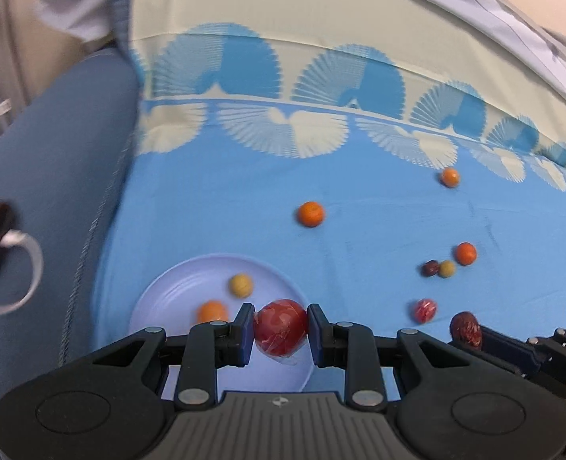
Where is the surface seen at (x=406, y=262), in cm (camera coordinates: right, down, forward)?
(18.7, 4.9, 41.8)

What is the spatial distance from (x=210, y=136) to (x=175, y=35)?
0.755 ft

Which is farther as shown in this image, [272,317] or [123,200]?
[123,200]

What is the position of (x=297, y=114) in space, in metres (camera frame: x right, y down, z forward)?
(0.031, -0.252, 0.611)

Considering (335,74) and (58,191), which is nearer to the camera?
(58,191)

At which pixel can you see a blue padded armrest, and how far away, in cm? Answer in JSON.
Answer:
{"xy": [53, 152], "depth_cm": 27.4}

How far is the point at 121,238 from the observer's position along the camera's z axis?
0.37 meters

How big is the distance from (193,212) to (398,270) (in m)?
0.32

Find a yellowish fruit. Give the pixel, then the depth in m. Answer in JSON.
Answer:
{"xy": [446, 269], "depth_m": 0.398}

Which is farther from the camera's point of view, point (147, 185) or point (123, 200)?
point (147, 185)

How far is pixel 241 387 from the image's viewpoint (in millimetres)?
276

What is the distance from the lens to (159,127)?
54.8 cm

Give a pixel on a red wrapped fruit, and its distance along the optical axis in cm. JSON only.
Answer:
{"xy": [425, 310], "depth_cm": 34.2}

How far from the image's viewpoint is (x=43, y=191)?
0.24 meters

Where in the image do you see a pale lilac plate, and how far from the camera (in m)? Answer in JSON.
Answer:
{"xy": [172, 288], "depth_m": 0.330}

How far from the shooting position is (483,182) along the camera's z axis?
0.59 metres

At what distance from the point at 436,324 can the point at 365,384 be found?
0.36 meters

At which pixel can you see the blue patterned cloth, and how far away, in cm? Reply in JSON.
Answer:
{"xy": [371, 244], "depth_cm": 43.4}

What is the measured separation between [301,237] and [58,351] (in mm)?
349

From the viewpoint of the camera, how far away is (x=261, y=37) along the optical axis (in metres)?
0.51

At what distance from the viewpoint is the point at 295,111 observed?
613 mm

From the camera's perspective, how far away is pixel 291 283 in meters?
0.34
